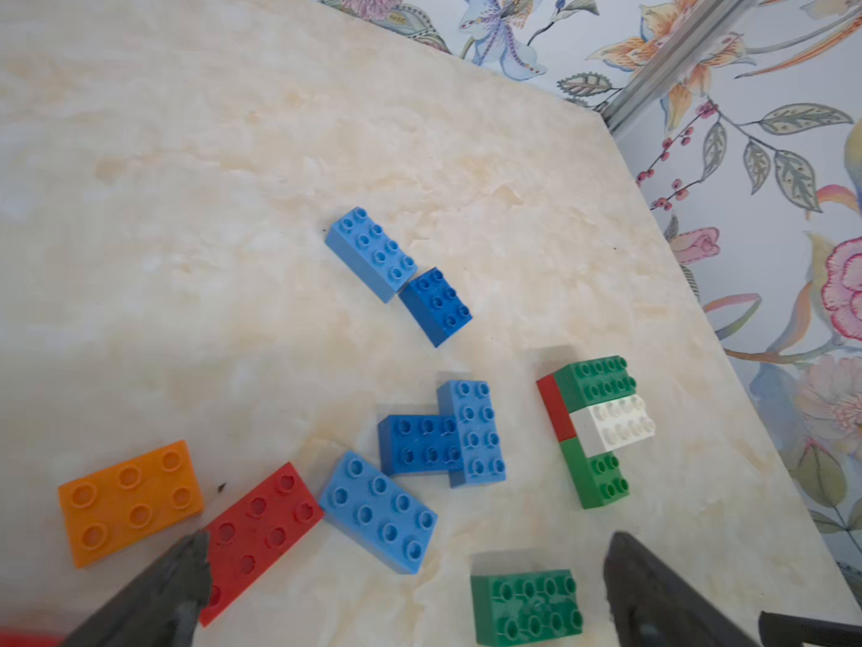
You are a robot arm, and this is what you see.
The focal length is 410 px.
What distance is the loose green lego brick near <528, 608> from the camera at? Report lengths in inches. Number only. 9
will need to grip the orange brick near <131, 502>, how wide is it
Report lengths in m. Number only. 0.03
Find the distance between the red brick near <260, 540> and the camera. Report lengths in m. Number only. 0.18
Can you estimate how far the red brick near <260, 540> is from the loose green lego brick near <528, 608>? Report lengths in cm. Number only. 15
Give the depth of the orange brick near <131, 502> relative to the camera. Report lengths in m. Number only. 0.17
